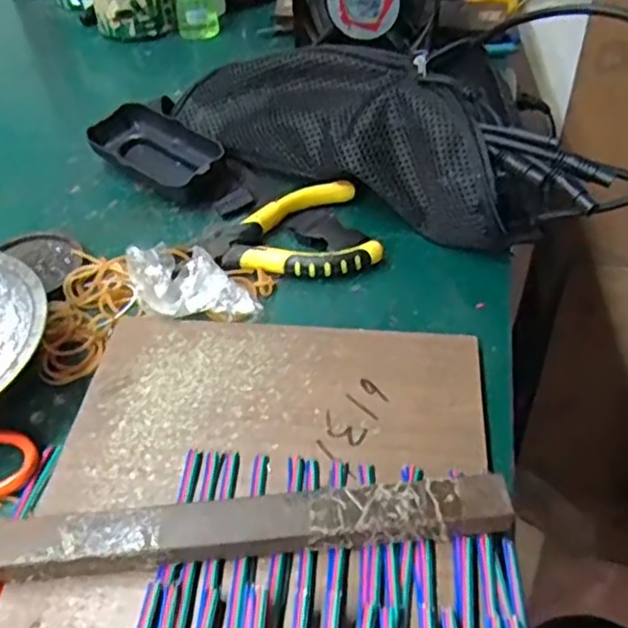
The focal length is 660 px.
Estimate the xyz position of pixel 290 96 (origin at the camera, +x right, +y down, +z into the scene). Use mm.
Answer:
(-16, -149, 455)

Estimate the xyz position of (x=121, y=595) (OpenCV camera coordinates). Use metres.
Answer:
(-0.079, 0.115, 0.272)

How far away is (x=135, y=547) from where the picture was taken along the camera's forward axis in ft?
0.875

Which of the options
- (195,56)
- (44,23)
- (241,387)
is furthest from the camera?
(44,23)

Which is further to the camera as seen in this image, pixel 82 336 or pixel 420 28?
pixel 420 28

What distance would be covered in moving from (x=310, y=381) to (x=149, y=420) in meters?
0.083

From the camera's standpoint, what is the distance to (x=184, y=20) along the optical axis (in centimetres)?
63.2

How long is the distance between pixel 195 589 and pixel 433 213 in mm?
259

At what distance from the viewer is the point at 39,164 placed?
0.516m

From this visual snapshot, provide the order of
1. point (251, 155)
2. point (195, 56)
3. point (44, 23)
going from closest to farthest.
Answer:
point (251, 155) < point (195, 56) < point (44, 23)

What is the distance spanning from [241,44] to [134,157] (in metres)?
0.217

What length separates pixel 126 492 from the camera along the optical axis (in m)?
0.303

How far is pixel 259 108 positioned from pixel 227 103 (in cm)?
2.8

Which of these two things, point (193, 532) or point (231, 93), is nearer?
point (193, 532)

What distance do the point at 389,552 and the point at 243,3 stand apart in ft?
1.928

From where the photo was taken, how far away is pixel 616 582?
101.8 centimetres

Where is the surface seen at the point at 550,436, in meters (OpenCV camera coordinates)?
(0.355, 0.184, 0.998)

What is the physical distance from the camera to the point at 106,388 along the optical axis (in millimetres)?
344

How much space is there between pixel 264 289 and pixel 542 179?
0.558 feet

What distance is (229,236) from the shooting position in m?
0.422

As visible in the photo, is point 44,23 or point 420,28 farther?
point 44,23

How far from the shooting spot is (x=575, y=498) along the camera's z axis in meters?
1.024

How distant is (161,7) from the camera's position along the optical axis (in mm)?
621
